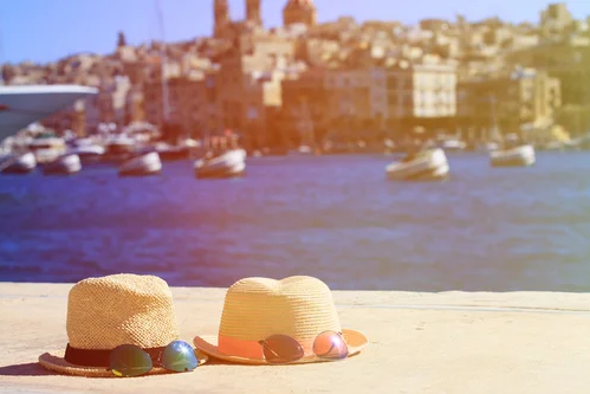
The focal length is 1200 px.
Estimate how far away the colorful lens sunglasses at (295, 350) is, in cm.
452.3
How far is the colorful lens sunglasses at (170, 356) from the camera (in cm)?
439.5
